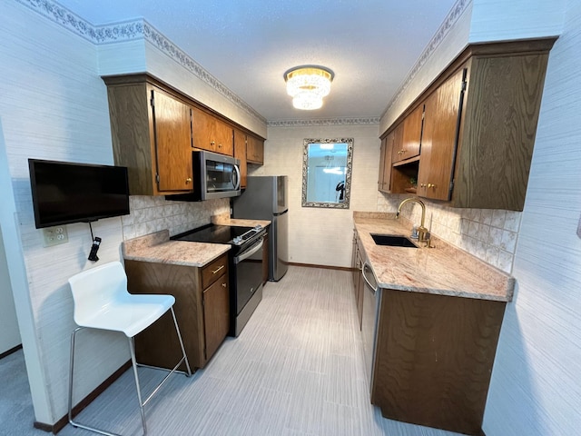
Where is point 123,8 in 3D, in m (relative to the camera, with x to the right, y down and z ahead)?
(-0.95, -1.18, 1.34)

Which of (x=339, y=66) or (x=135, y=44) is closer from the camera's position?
(x=135, y=44)

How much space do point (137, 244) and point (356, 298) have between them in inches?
91.6

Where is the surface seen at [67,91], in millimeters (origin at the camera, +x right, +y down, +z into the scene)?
(-1322, -751, 1404)

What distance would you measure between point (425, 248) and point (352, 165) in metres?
1.94

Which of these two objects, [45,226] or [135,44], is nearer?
[45,226]

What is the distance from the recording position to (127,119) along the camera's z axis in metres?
1.62

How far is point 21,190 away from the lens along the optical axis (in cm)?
121

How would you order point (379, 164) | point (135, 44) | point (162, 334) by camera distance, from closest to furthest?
point (135, 44)
point (162, 334)
point (379, 164)

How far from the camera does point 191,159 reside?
6.63 feet

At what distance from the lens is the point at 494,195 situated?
1.23m

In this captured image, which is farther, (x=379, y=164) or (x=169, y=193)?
(x=379, y=164)

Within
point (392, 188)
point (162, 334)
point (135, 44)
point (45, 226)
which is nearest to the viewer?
point (45, 226)

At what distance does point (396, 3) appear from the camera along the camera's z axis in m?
1.26

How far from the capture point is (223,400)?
5.29ft

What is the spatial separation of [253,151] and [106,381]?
9.46 feet

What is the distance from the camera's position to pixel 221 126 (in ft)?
8.16

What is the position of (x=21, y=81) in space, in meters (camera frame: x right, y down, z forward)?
(-1.37, -0.70, 1.20)

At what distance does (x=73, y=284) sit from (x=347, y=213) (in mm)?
3296

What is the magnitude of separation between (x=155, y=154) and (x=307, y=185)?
2541 millimetres

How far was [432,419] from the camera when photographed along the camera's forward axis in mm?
1442

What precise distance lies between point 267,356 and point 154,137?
1.93 meters

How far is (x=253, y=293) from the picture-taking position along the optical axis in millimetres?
2623
